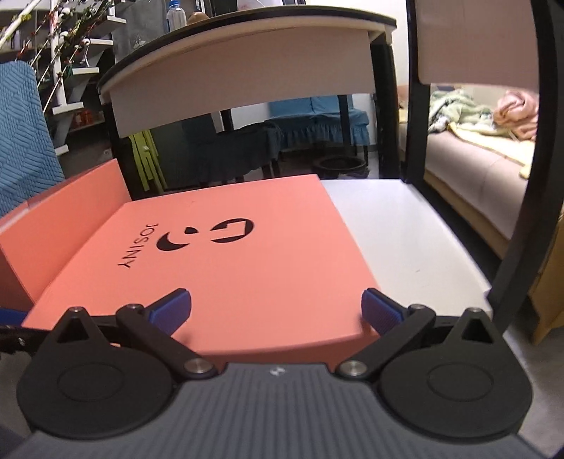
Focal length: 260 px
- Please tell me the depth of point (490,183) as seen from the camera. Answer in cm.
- 51 cm
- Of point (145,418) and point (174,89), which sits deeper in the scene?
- Point (174,89)
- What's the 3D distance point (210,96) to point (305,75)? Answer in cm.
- 20 cm
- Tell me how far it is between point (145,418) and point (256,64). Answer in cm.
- 55 cm
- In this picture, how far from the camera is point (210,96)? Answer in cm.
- 50 cm
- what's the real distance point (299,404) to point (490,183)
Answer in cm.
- 74 cm
